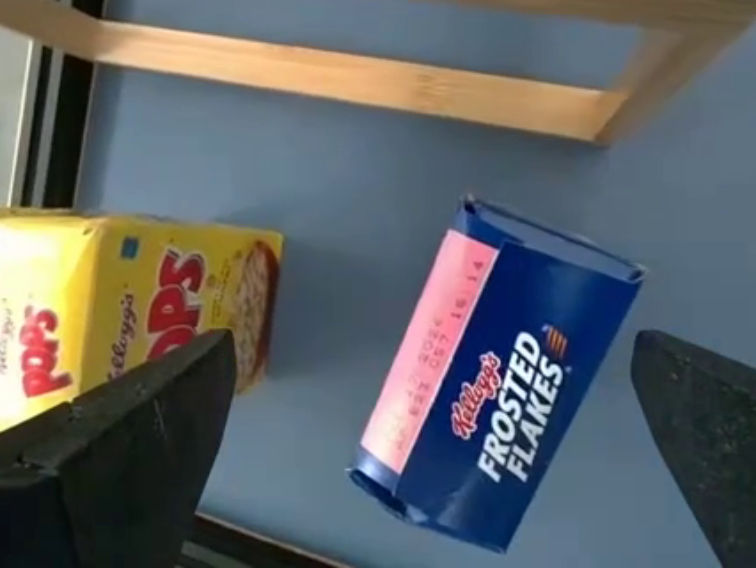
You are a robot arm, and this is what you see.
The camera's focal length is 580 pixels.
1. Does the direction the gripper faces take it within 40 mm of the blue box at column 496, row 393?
yes
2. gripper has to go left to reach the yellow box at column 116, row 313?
yes
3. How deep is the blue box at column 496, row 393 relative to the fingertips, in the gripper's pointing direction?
0.5 cm forward.
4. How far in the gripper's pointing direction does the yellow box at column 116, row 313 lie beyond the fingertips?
About 5.0 cm, forward only.
